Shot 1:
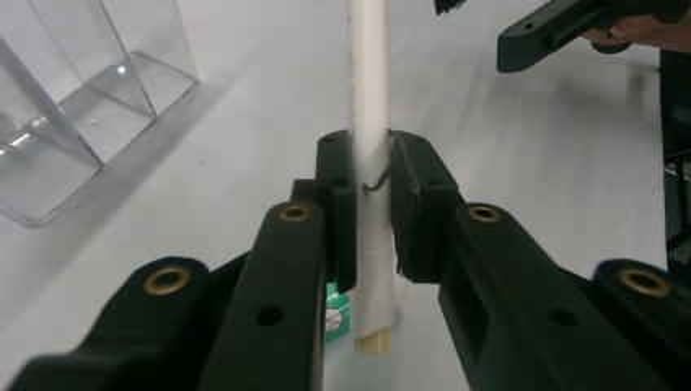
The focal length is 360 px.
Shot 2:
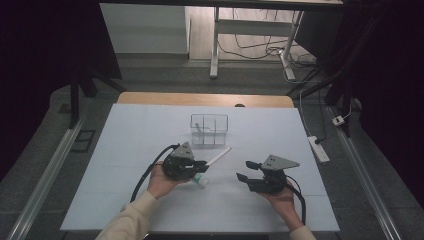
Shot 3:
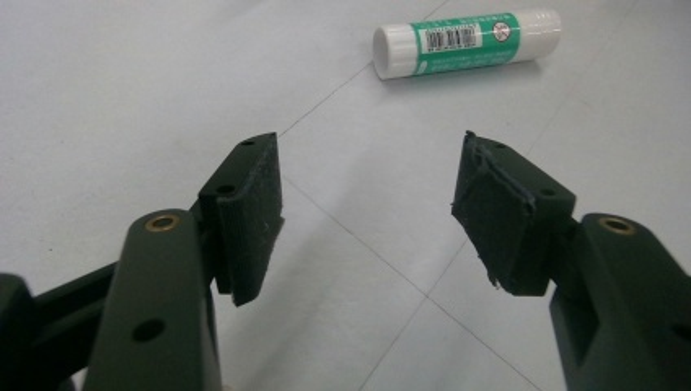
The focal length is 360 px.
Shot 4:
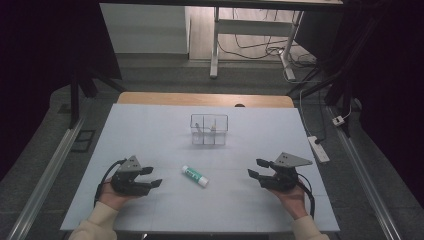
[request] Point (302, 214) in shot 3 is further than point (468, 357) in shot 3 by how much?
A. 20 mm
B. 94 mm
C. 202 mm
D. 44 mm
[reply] A
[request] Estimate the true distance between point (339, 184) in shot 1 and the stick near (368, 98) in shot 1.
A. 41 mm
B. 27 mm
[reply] B
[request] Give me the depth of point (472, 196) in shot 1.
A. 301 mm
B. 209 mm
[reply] B
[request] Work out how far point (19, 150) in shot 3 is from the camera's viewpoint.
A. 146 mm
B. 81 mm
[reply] A
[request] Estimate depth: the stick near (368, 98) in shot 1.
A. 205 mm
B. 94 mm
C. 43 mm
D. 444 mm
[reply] B
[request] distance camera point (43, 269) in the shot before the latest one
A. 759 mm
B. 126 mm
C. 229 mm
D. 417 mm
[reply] B
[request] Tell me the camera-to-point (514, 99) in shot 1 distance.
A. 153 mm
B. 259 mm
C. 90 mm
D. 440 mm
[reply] B
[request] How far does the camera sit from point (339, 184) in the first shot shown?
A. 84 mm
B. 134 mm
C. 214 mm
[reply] A
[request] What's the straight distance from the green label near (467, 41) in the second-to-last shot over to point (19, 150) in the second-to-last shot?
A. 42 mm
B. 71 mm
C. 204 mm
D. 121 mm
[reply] C
